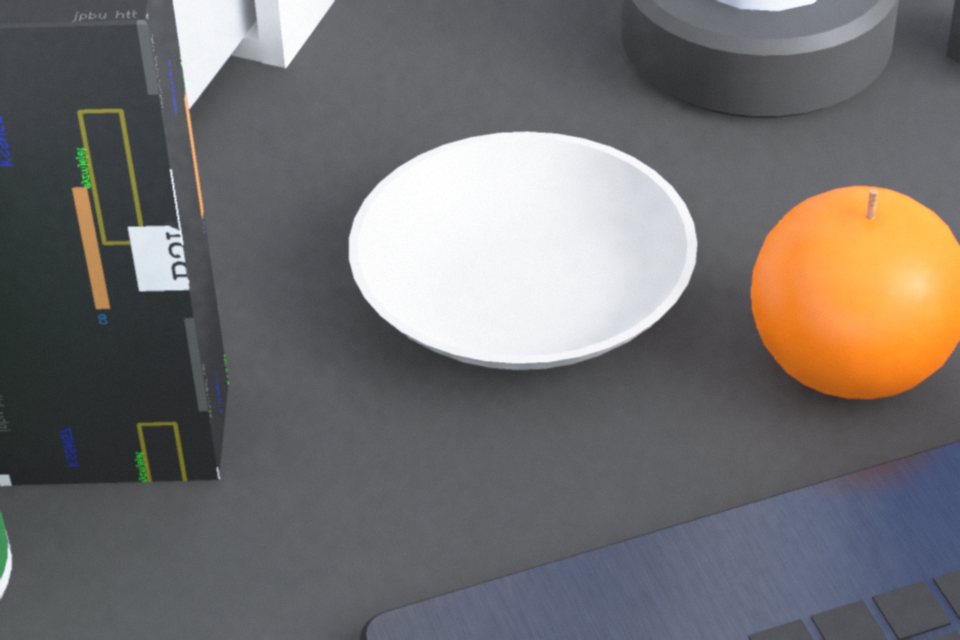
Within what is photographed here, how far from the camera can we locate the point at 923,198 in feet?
2.443

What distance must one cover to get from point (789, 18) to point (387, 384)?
20.4 cm

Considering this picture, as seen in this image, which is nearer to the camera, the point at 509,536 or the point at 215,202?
the point at 509,536

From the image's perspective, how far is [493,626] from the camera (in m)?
0.598

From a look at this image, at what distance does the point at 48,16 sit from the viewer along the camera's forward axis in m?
0.541

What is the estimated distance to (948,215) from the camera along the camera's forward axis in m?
0.738

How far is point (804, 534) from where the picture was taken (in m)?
0.620

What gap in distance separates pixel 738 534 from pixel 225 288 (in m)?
0.201

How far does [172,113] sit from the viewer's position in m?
0.578

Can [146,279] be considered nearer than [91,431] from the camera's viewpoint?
Yes

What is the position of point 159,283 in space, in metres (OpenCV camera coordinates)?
(-0.089, -0.010, 0.599)

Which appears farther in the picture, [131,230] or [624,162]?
[624,162]

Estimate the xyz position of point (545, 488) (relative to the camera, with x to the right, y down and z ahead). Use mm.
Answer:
(20, 51, 651)

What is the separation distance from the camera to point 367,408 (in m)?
0.677

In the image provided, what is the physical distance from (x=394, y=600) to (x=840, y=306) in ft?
0.514

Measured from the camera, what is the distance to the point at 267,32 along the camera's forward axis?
2.620ft

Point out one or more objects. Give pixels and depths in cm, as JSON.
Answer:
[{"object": "bowl", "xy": [522, 249], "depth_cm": 72.4}]

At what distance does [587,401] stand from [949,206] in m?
0.157
